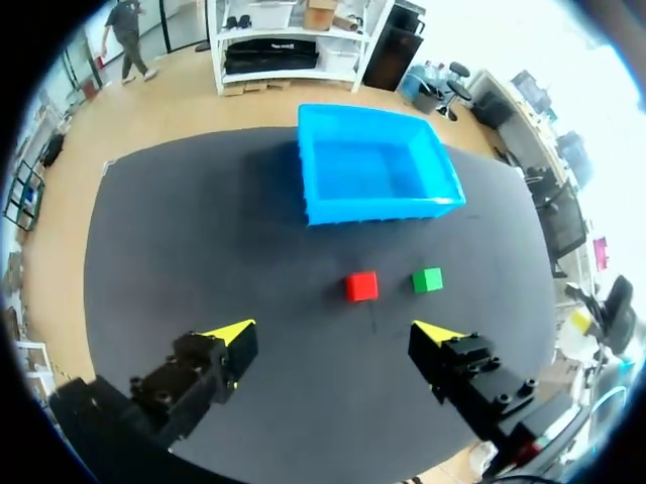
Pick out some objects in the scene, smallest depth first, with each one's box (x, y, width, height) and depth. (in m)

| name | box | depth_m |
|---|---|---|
| red cube | [346, 271, 33, 31] | 0.241 |
| green cube | [412, 267, 31, 26] | 0.261 |
| blue plastic bin | [298, 105, 167, 120] | 0.319 |
| cardboard box | [223, 83, 21, 14] | 1.172 |
| cardboard box | [244, 81, 23, 12] | 1.203 |
| white shelf | [222, 68, 134, 16] | 1.245 |
| cardboard box | [267, 79, 24, 11] | 1.261 |
| black stool | [437, 80, 35, 41] | 1.347 |

